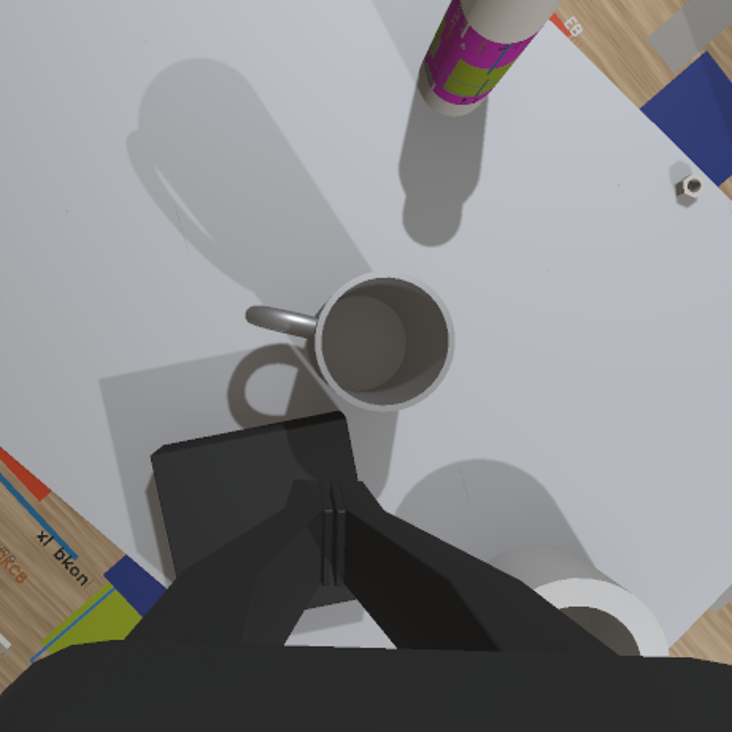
the nut L-R distance from jaws - 9.3 inches right
the box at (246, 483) approach-axis distance ahead of gripper - 5.0 inches
gripper move toward the bottle - 3.0 inches right, then 7.8 inches up, then 3.8 inches forward
the mug height off gripper centerline, wrist view - 2.4 inches up
shift to point the fingers at the point at (34, 334) - 6.9 inches left, then 2.5 inches up
the box left or right of hand - left
end effector to the point at (34, 334) axial - 6.2 inches
TCP correction for the point at (467, 134) - 3.7 inches right, then 7.3 inches up
